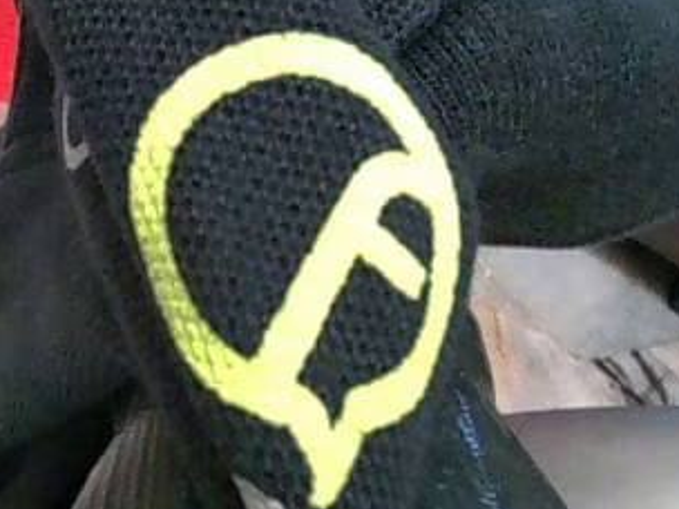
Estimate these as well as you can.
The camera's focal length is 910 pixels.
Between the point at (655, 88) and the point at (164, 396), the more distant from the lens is the point at (655, 88).
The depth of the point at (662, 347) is 1.319 meters.
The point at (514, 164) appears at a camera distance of 0.087 meters.
